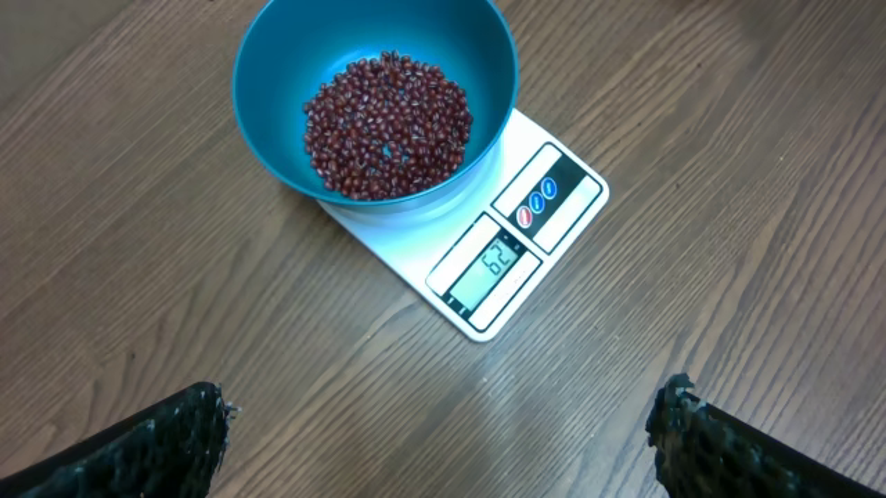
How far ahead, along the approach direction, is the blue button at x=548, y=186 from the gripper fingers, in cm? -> About 24.3 centimeters.
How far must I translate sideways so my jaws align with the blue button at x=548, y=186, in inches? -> Probably 3.0 inches to the right.
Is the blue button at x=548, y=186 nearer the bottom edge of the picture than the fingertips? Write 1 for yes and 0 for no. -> 0.
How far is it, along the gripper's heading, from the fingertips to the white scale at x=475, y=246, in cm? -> Approximately 21.4 centimeters.
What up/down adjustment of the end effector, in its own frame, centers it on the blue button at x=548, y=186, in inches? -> For the arm to point straight at the blue button at x=548, y=186, its up/down shift in gripper coordinates is 1.2 inches down.
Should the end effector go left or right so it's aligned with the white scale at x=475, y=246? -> Easy: right.
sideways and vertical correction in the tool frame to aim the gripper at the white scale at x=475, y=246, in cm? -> Move the gripper 2.1 centimeters to the right and 6.5 centimeters down.
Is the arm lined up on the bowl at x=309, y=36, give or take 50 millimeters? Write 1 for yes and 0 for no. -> 0
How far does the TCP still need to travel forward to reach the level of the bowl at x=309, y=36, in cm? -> Still 26.4 centimeters.
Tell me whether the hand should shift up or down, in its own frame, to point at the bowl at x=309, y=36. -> To aim directly at the bowl at x=309, y=36, the end effector must shift, in its own frame, up.
